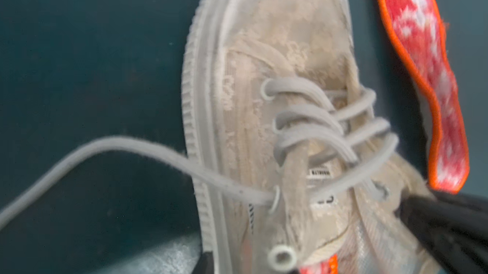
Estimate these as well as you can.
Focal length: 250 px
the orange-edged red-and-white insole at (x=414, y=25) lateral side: right
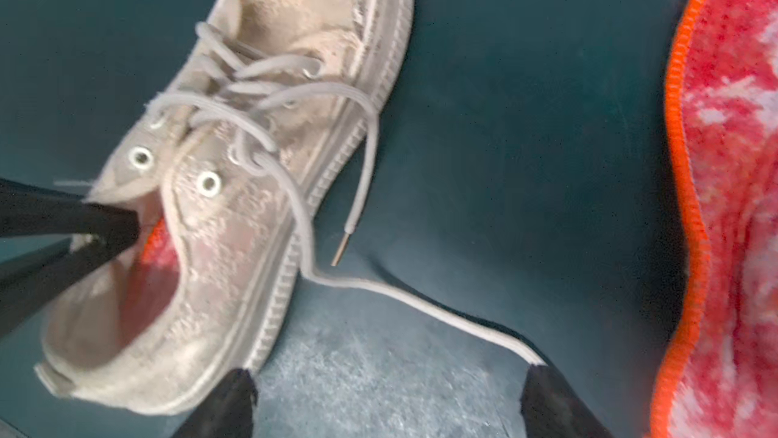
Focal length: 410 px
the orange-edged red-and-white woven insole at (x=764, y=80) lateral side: right
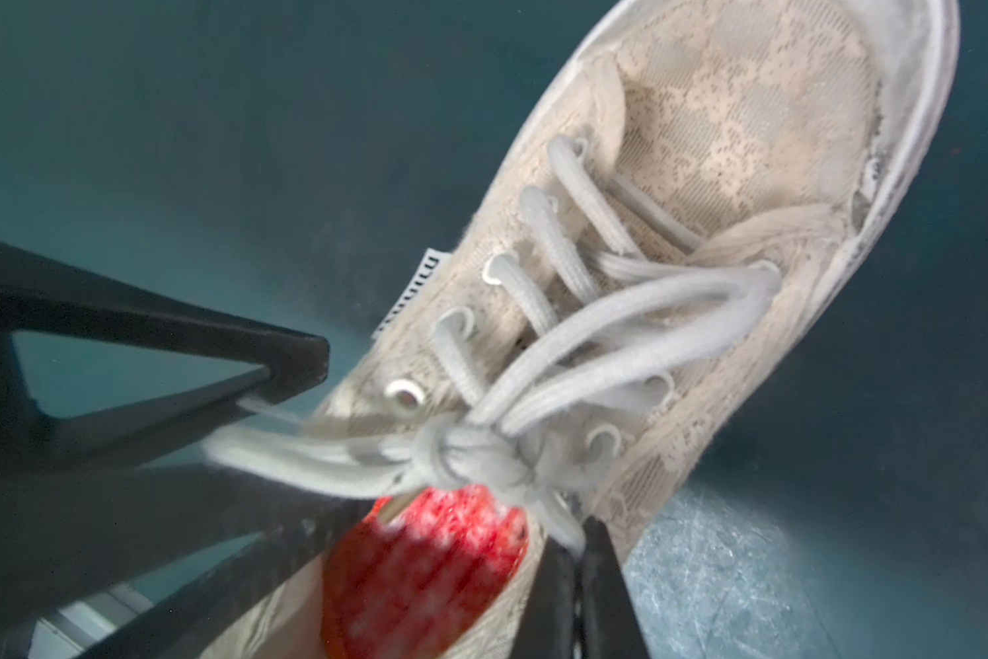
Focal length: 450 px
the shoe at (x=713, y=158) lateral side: right
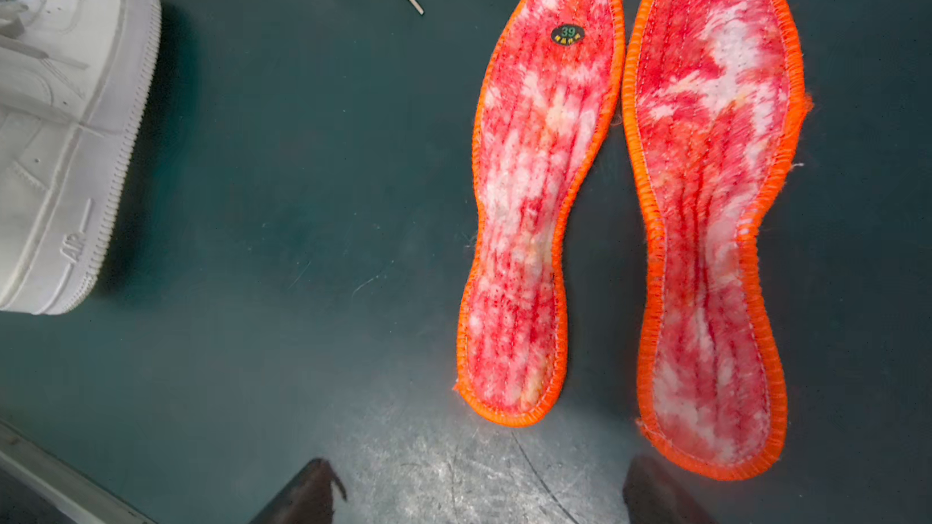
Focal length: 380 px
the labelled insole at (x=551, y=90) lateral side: right
